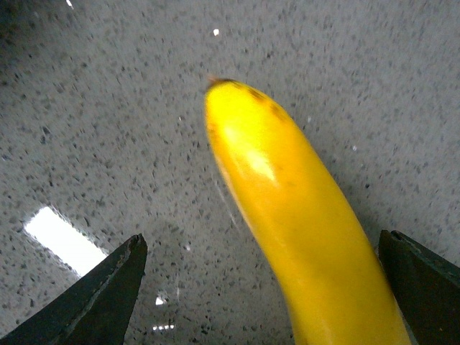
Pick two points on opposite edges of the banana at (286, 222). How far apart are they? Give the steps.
True size ≈ 3.4 cm
Opposite edges: (254, 237), (344, 197)
Apparent size = √((344 − 254)² + (237 − 197)²) = 98 px
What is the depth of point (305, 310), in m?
0.090
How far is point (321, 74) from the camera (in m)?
0.147
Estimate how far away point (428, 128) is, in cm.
14.7
